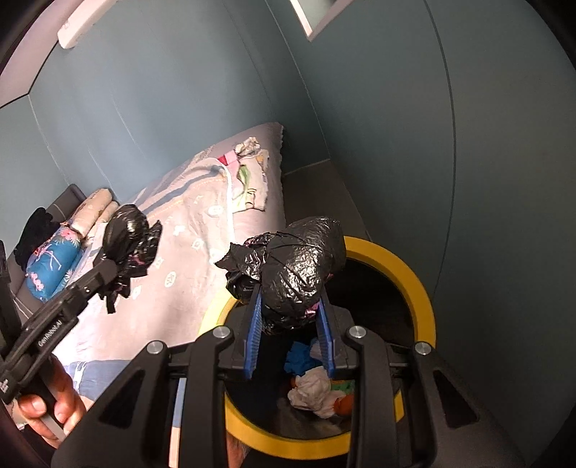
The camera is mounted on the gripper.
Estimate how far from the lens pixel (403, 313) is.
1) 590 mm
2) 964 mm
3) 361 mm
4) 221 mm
4
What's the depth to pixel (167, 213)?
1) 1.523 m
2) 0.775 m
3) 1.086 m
2
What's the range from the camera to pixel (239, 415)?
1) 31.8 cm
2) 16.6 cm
2
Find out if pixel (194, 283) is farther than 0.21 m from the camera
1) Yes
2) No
1
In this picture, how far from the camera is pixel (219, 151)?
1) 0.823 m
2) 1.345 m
2
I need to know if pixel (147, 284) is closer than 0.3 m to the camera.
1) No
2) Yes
1
